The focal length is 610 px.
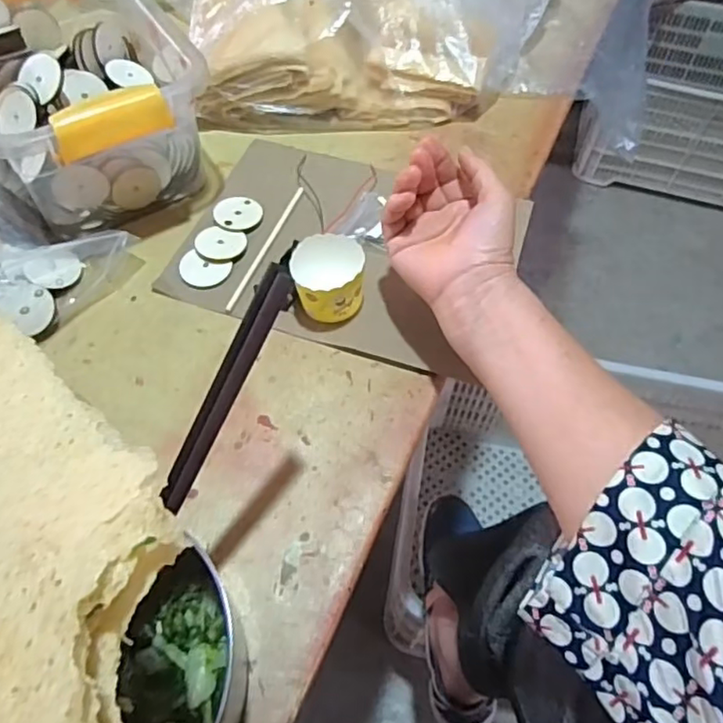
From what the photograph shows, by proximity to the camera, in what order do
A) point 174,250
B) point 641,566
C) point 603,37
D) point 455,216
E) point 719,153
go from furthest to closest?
point 719,153, point 603,37, point 174,250, point 455,216, point 641,566

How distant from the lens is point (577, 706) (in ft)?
1.182

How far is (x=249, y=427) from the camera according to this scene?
44.5 centimetres

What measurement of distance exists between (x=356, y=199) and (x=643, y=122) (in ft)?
3.887

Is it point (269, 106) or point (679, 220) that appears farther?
point (679, 220)

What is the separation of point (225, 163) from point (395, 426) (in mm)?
319

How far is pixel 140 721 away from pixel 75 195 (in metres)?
0.386

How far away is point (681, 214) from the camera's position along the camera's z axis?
1.526 meters

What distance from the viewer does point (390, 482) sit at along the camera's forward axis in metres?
0.427

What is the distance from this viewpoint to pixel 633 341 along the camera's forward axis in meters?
1.415

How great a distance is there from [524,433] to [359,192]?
293 millimetres

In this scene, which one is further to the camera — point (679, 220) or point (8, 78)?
point (679, 220)

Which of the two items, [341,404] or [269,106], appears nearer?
[341,404]

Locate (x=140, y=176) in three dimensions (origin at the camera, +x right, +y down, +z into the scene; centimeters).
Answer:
(-19.3, -16.4, 51.3)

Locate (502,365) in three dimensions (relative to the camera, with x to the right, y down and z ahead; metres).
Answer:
(0.085, 0.000, 0.376)

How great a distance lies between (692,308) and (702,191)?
33.2 cm

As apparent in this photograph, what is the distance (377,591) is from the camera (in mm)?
1042

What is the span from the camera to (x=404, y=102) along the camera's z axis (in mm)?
603

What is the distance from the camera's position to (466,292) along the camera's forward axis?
394 millimetres

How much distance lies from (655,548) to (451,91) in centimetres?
46.5

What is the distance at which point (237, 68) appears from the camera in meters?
0.567

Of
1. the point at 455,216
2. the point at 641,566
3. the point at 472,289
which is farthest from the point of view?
the point at 455,216

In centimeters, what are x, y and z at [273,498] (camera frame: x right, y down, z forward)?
(-5.9, 8.8, 42.0)
